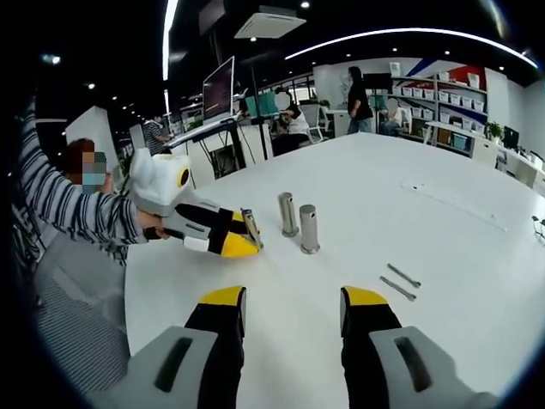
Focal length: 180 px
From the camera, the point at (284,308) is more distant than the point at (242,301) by 2.9 inches.
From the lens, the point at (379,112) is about 121.2 inches away.
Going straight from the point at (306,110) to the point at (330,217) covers 101.5 inches.
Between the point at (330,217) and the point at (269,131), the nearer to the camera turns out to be the point at (330,217).
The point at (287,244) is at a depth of 10.0 inches.
